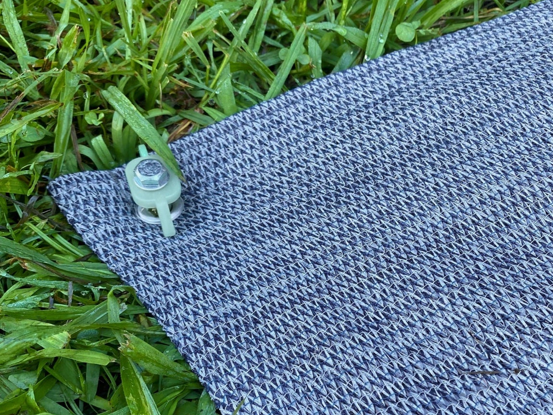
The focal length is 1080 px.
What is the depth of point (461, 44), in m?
0.595
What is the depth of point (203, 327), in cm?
48.7
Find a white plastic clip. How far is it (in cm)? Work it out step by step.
Position in the image: (155, 191)
Opposite edges: (139, 149), (172, 234)
Size in pixels = sqrt((172 - 139)^2 + (234 - 149)^2) = 91 px
True size: about 4.4 cm
Depth = focal length * true size / size in pixels = 1080 * 4.4 / 91 = 52.2 cm
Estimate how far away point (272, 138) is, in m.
0.562
